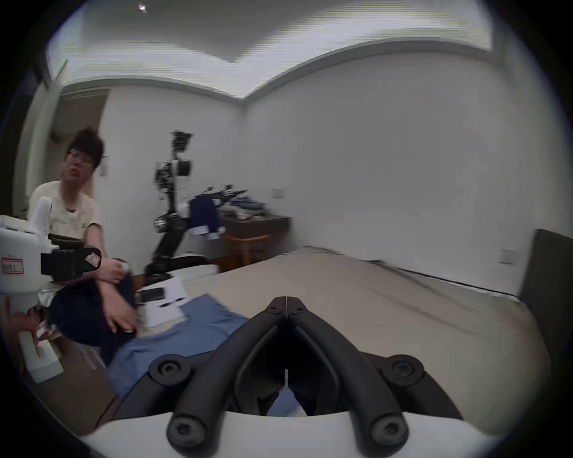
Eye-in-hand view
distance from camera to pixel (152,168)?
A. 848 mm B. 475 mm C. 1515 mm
C
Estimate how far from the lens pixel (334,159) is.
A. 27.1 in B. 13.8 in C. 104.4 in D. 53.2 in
D
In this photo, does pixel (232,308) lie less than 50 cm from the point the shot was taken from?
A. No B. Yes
A
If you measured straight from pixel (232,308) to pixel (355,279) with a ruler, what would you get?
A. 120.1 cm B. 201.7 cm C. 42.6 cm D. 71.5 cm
D
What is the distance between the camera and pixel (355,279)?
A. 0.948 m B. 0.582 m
A
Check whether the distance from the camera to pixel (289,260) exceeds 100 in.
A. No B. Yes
A
